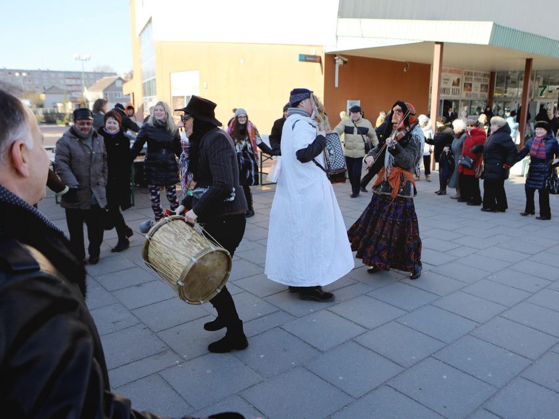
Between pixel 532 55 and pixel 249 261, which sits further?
pixel 532 55

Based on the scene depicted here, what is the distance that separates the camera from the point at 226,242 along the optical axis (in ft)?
11.5

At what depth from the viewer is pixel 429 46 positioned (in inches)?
518

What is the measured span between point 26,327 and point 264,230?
636 centimetres

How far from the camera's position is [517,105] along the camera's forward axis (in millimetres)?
20564

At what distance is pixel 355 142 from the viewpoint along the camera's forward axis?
393 inches

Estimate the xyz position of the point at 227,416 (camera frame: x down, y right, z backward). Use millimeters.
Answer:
(636, -161, -1430)

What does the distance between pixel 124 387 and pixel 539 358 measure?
3.04 meters

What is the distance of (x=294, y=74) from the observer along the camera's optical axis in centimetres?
1497

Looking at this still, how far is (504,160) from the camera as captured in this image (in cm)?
848

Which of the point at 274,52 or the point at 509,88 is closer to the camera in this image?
the point at 274,52

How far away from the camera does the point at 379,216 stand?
5.07m

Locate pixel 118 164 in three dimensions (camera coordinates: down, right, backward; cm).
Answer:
(-63, -224, -651)

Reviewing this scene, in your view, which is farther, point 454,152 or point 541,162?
point 454,152

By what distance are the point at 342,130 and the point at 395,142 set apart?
5.28 m

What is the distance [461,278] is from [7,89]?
5.01m

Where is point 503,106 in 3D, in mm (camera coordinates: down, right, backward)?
(-4701, 10239, -21252)

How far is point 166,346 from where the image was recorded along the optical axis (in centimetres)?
368

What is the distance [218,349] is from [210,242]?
3.23 ft

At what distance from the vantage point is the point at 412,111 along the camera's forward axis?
4879mm

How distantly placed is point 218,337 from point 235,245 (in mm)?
828

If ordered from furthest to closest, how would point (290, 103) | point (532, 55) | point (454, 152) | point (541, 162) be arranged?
point (532, 55) > point (454, 152) > point (541, 162) > point (290, 103)

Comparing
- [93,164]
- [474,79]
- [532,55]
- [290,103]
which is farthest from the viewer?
[474,79]
